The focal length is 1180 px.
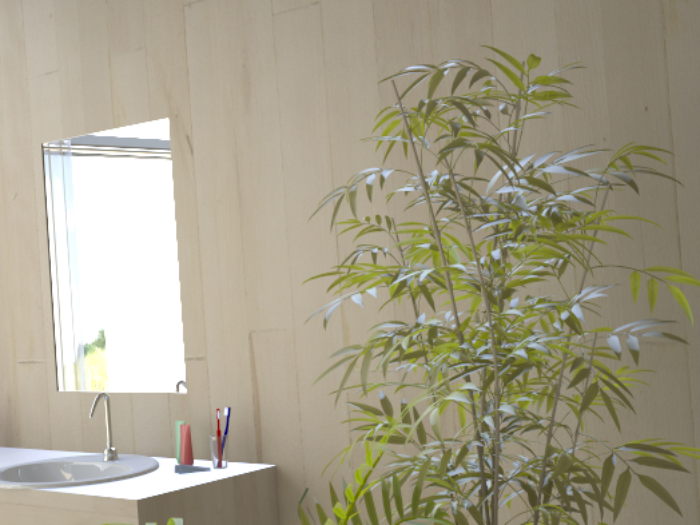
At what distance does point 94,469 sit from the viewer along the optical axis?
12.1ft

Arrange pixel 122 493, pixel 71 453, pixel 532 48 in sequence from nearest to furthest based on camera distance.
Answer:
pixel 532 48 < pixel 122 493 < pixel 71 453

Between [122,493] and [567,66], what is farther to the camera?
[122,493]

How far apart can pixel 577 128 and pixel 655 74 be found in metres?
0.23

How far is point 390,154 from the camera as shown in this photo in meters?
3.16

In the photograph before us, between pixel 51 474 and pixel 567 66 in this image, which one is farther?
pixel 51 474

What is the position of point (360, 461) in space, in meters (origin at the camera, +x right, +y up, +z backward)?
(0.03, -0.55, -3.27)

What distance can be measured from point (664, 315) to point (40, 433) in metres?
2.38

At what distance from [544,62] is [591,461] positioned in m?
0.96

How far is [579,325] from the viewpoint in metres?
2.25

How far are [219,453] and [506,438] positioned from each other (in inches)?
53.4

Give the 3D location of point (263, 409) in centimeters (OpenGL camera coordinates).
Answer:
(-25, -43, -349)

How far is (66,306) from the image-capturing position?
4.06m

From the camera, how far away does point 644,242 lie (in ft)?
8.92

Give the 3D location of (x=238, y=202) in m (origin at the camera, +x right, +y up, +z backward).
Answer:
(-0.33, 0.18, -3.52)

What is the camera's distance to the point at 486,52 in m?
2.96

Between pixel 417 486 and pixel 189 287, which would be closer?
pixel 417 486

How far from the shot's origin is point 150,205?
377cm

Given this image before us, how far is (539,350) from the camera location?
2.24m

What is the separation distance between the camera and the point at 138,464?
359cm

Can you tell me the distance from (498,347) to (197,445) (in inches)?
66.5

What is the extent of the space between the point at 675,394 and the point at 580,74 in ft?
2.55

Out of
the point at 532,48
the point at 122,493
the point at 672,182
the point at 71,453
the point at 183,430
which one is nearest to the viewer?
the point at 672,182
